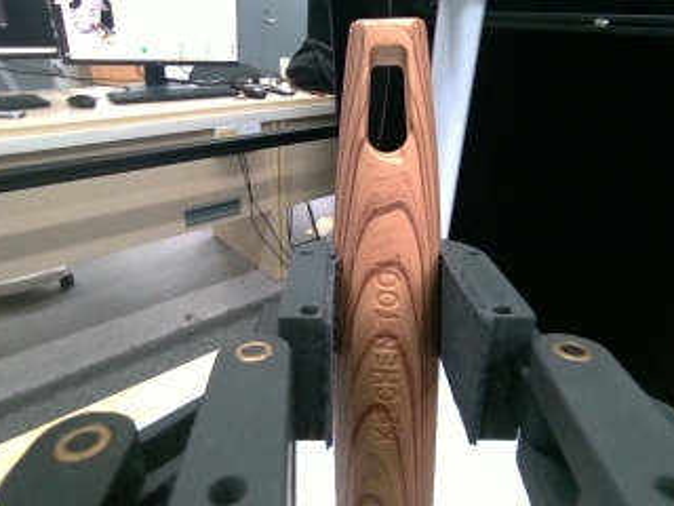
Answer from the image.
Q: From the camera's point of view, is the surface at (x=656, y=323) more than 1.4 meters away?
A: no
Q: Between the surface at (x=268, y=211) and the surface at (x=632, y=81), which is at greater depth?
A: the surface at (x=268, y=211)
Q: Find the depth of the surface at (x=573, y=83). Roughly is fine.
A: 1.06 meters
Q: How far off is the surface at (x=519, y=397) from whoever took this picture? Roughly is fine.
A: 0.08 meters
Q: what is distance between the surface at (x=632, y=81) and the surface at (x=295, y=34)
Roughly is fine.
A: 4.25 meters
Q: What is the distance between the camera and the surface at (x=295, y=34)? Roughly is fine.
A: 4.65 meters
